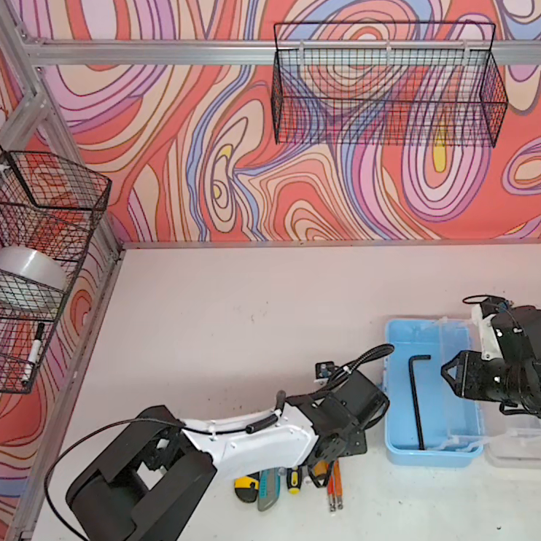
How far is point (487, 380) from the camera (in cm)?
72.0
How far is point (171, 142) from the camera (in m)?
1.08
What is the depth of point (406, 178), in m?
1.16
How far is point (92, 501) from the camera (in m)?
0.47
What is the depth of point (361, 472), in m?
0.90
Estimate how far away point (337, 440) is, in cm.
67.1
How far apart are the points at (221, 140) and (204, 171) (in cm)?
8.8
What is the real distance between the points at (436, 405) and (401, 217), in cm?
46.8
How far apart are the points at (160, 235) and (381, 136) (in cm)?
56.9
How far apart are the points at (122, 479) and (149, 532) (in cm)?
5.9
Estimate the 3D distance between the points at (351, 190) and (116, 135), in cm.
49.2
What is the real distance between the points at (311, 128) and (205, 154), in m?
0.23
